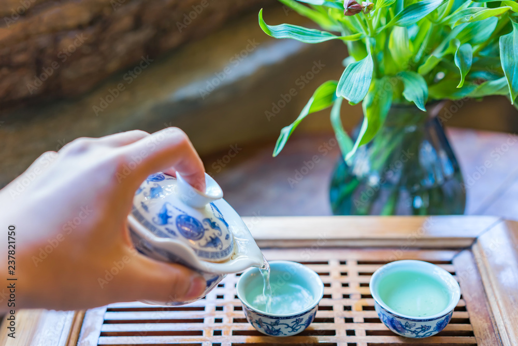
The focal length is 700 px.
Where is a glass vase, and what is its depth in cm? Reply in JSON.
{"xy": [401, 170], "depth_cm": 68.7}
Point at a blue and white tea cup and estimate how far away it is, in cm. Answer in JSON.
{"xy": [408, 320], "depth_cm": 53.9}
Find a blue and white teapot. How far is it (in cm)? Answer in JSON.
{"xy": [191, 229], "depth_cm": 47.7}
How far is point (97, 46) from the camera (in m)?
0.876
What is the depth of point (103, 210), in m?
0.436
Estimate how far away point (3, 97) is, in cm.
81.4
